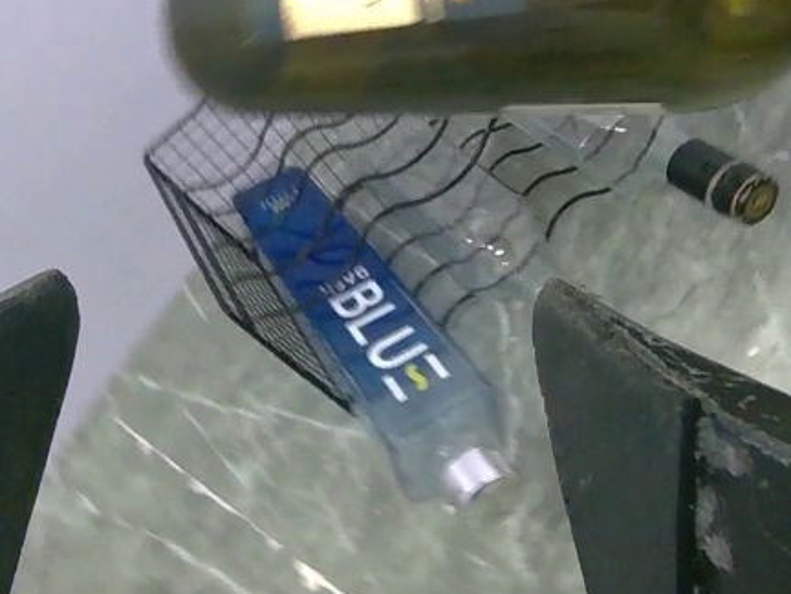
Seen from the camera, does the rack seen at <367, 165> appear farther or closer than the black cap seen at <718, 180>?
farther

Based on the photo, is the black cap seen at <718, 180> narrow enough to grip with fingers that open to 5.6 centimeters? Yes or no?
yes

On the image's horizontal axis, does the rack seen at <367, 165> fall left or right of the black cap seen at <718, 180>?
left

